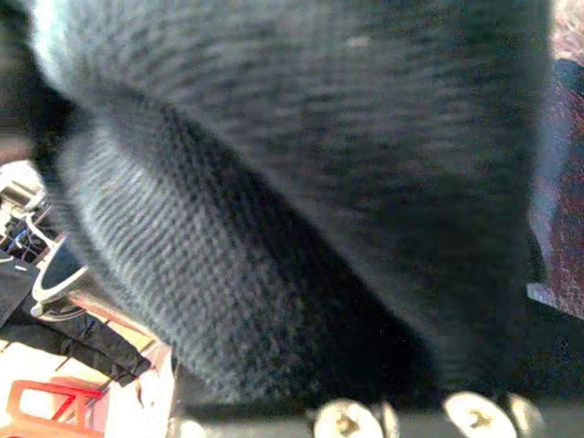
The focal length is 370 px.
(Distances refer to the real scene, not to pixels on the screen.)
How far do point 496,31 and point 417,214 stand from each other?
34 millimetres

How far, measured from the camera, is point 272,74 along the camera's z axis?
6.3 centimetres

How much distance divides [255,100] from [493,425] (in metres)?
0.07

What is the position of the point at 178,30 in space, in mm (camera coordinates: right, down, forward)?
(-20, -33, 66)

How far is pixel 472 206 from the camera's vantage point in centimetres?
6.5

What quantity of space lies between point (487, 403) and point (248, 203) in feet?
0.18

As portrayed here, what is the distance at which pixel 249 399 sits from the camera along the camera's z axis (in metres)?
0.08

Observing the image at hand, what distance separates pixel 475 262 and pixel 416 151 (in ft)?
0.08

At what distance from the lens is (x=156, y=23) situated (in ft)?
0.22

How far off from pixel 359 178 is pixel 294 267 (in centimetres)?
2.0

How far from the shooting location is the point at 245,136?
6.5 centimetres

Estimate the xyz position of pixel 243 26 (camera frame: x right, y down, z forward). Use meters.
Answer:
(-0.009, -0.033, 0.065)

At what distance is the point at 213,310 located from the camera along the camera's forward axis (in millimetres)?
68

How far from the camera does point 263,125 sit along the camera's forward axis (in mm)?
69

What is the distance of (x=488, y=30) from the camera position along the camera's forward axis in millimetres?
63

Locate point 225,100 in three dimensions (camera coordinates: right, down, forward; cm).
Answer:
(-1.2, -2.0, 6.5)

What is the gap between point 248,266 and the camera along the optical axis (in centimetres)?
6.6

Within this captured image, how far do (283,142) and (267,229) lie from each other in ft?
0.05
